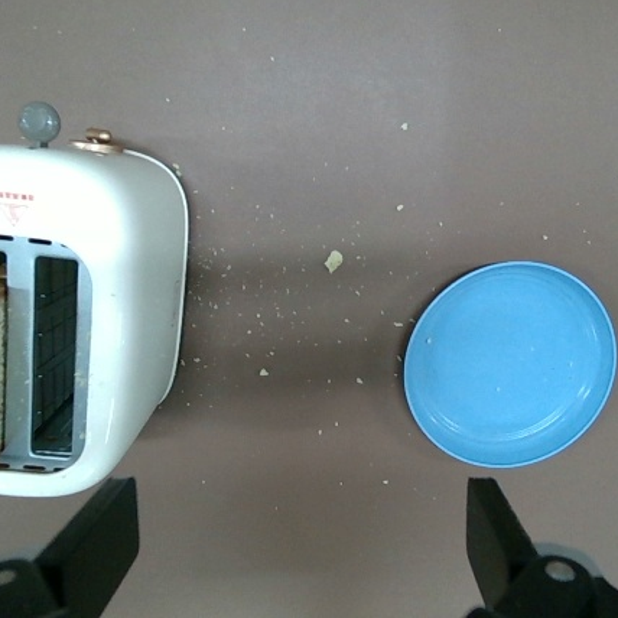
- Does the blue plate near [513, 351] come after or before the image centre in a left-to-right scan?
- After
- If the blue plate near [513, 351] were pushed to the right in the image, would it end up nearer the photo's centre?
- No
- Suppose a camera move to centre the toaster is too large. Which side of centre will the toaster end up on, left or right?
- Right
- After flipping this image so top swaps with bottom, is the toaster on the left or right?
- Left
